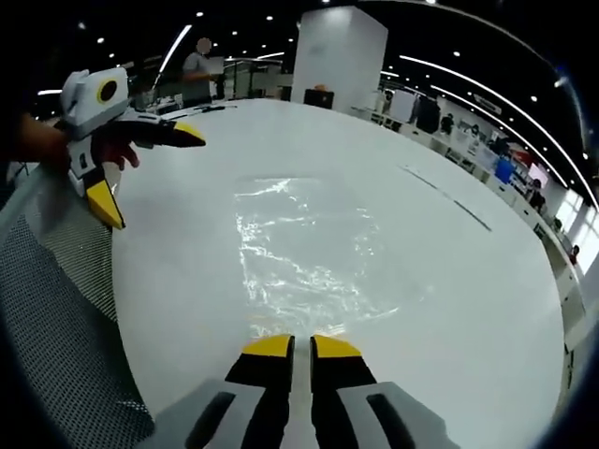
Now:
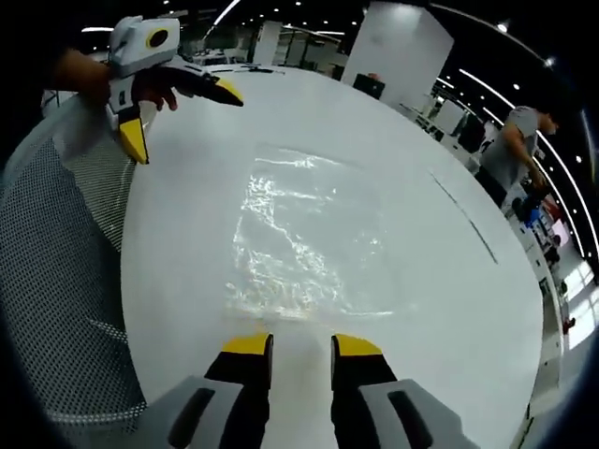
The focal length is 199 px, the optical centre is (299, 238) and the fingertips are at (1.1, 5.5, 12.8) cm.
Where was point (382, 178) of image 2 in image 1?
[359, 182]
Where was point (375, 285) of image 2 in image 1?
[388, 283]
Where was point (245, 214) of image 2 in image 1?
[241, 253]
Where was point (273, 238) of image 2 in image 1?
[279, 267]
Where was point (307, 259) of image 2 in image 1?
[319, 278]
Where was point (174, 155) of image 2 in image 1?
[149, 212]
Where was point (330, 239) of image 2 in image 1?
[328, 253]
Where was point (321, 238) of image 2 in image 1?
[319, 254]
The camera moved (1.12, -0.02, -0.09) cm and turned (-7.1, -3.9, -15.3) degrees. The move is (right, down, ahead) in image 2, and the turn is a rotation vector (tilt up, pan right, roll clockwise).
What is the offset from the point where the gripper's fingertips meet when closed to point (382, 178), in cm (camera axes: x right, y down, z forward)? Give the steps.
Match in image 1: (359, 182)
Lens distortion: too large to triangulate
Depth by eye ≈ 30.0 cm
Right of the camera ≈ 13.8 cm
Down from the camera ≈ -10.0 cm
Offset = (right, down, depth) − fingertips = (13.8, -10.0, 30.0) − (1.1, 5.5, 12.8) = (12.7, -15.5, 17.2) cm
Between the fingers? no
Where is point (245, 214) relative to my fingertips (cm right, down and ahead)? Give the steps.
Match in image 1: (241, 253)
Lens distortion: small
Corrected for the turn = (241, 253) rotated by (7.1, 3.9, 15.3) degrees = (257, 215)
Disparity in x = 257 − 245 = 12 px
Pixels from centre = 257 − 299 = -42 px
Depth = (focal length × move right − pixels from centre × move ahead) / disparity = (199 × 1.12 − (-42) × (-0.09)) / 12 = (222.88 − 3.78) / 12 = 219.1 / 12 = 18.3 cm
Right of the camera ≈ -5.1 cm
Down from the camera ≈ -2.2 cm
Offset = (right, down, depth) − fingertips = (-5.1, -2.2, 18.3) − (1.1, 5.5, 12.8) = (-6.2, -7.7, 5.5) cm
Between the fingers? no
